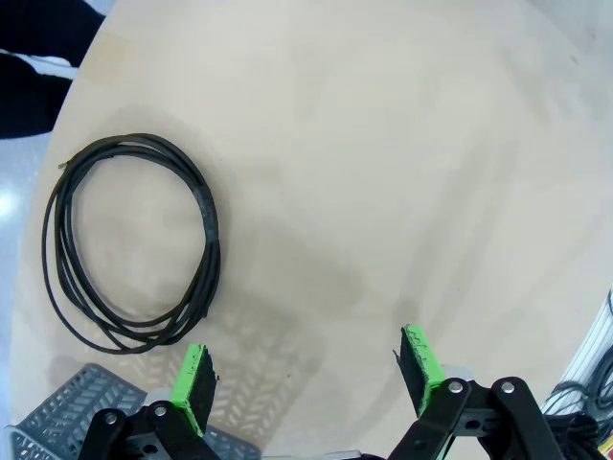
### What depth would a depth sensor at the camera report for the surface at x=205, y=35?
231 millimetres.

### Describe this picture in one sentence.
A coil of black cable lies on a pale table, with a grey plastic basket and two black robot grippers with green pads along the bottom edge.

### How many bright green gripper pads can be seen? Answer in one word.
Two

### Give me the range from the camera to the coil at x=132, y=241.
258 millimetres.

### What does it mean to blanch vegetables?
Boil them briefly, then cool them in ice water.

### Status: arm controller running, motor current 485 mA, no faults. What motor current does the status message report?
485 mA

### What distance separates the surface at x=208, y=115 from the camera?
243 millimetres.

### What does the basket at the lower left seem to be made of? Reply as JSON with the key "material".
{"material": "plastic"}

